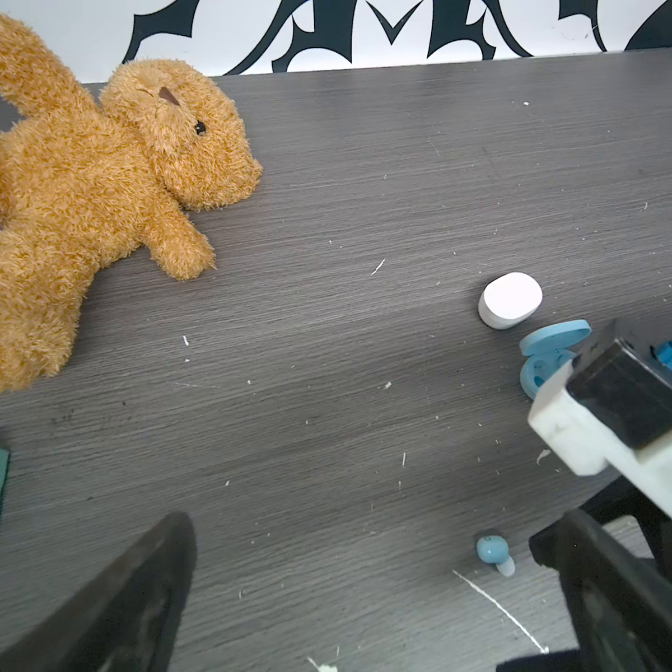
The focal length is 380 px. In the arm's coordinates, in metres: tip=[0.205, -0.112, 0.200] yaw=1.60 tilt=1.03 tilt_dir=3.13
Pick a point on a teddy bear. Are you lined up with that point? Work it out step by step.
Teddy bear: at (70, 191)
Spot straight below the gripper: (346, 561)
Error right in the picture ≈ -0.224 m
Error up in the picture ≈ 0.232 m
Picture right, in the arm's axes = (cos(yaw), sin(yaw)) = (cos(1.60), sin(1.60)) = (-0.029, 1.000)
Picture up, in the arm's axes = (-sin(yaw), cos(yaw)) = (-1.000, -0.029)
Move = error right * picture right + error up * picture up = -0.224 * (-0.029, 1.000) + 0.232 * (-1.000, -0.029) = (-0.226, -0.231) m
Target = tip + move = (0.205, -0.112) + (-0.226, -0.231) = (-0.021, -0.343) m
Length of the move = sqrt((-0.226)^2 + (-0.231)^2) = 0.323 m
Lined up (within 0.02 m)? 0.323 >= 0.02, so no
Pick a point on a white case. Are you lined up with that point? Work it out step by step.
White case: at (510, 299)
Spot straight below the gripper: (346, 561)
Error right in the picture ≈ 0.143 m
Error up in the picture ≈ 0.188 m
Picture right, in the arm's axes = (cos(yaw), sin(yaw)) = (cos(1.60), sin(1.60)) = (-0.029, 1.000)
Picture up, in the arm's axes = (-sin(yaw), cos(yaw)) = (-1.000, -0.029)
Move = error right * picture right + error up * picture up = 0.143 * (-0.029, 1.000) + 0.188 * (-1.000, -0.029) = (-0.192, 0.138) m
Target = tip + move = (0.205, -0.112) + (-0.192, 0.138) = (0.013, 0.026) m
Length of the move = sqrt((-0.192)^2 + 0.138^2) = 0.236 m
Lined up (within 0.02 m)? 0.236 >= 0.02, so no
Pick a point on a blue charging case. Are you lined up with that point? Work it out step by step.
Blue charging case: at (550, 355)
Spot straight below the gripper: (346, 561)
Error right in the picture ≈ 0.172 m
Error up in the picture ≈ 0.141 m
Picture right, in the arm's axes = (cos(yaw), sin(yaw)) = (cos(1.60), sin(1.60)) = (-0.029, 1.000)
Picture up, in the arm's axes = (-sin(yaw), cos(yaw)) = (-1.000, -0.029)
Move = error right * picture right + error up * picture up = 0.172 * (-0.029, 1.000) + 0.141 * (-1.000, -0.029) = (-0.146, 0.168) m
Target = tip + move = (0.205, -0.112) + (-0.146, 0.168) = (0.059, 0.056) m
Length of the move = sqrt((-0.146)^2 + 0.168^2) = 0.223 m
Lined up (within 0.02 m)? 0.223 >= 0.02, so no
